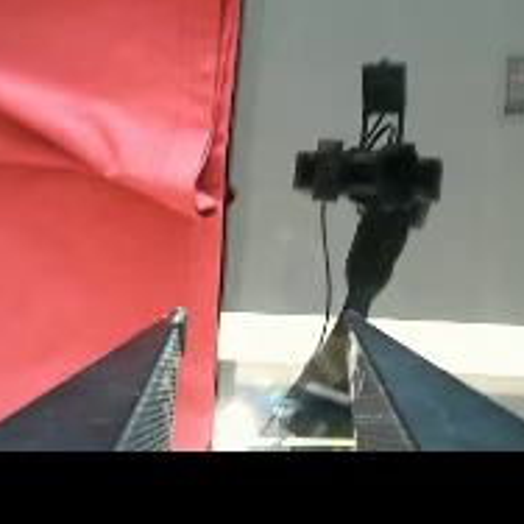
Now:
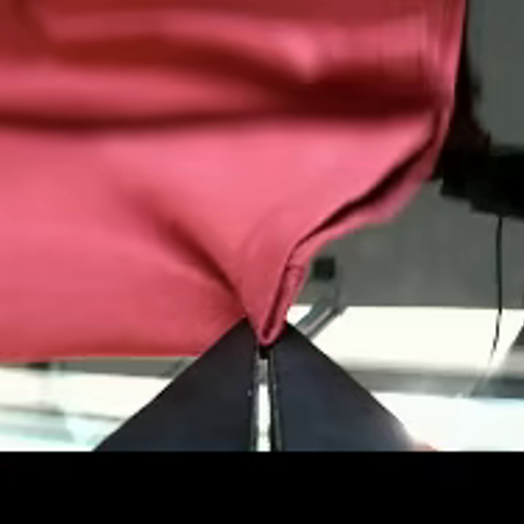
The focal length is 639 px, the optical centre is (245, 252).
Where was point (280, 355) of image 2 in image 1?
on the gripper
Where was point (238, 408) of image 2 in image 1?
on the gripper
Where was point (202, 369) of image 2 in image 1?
on the gripper
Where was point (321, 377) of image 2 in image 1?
on the gripper
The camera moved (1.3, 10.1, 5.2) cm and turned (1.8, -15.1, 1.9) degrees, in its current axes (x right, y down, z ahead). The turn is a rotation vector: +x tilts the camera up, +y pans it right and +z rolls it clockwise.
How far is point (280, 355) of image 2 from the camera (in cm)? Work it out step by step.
Match in image 1: it moves with the camera, so can't triangulate
Estimated depth ≈ 13.9 cm
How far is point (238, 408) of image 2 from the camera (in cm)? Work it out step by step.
Match in image 1: it moves with the camera, so can't triangulate
Estimated depth ≈ 11.4 cm
